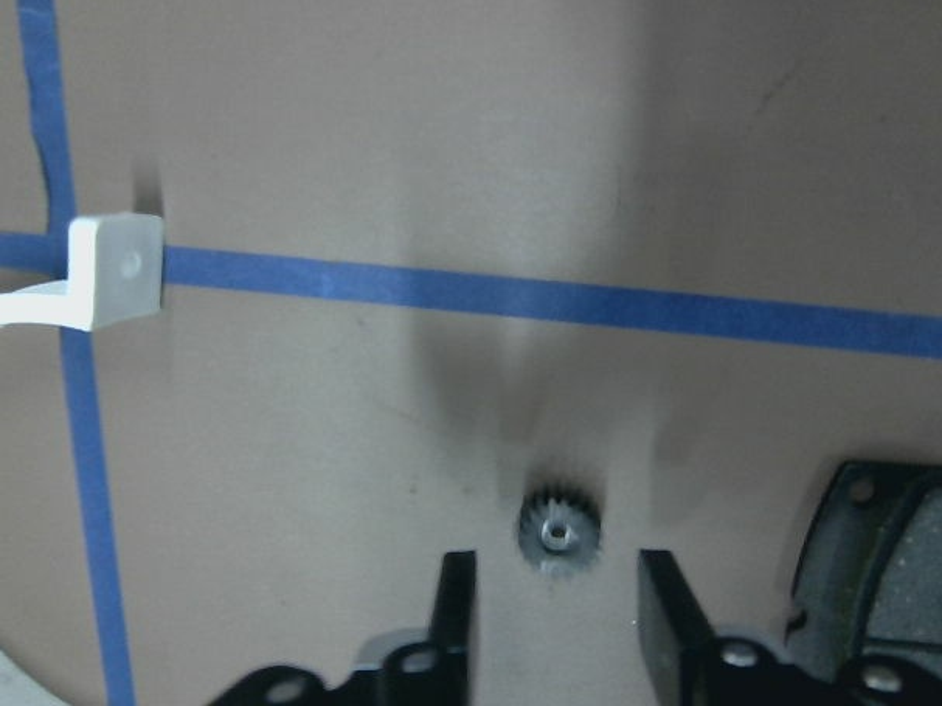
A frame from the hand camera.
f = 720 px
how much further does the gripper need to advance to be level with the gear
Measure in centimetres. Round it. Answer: 3 cm
